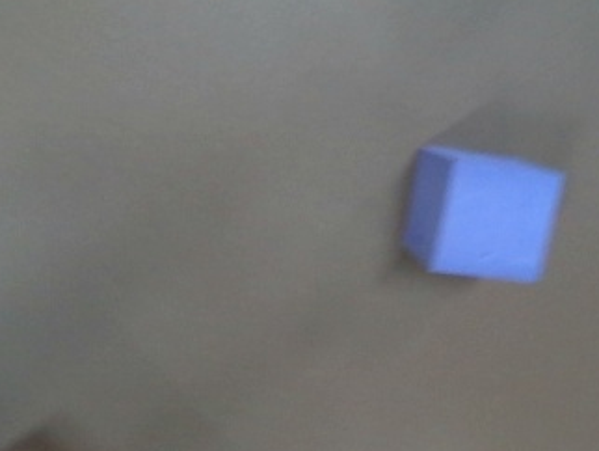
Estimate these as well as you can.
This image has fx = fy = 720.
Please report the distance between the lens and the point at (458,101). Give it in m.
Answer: 0.412
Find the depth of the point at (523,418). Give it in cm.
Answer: 47.0
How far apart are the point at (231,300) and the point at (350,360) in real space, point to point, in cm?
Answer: 8.4
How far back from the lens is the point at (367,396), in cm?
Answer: 44.9
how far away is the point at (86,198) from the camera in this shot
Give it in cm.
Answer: 39.7
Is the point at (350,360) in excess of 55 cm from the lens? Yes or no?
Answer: No.
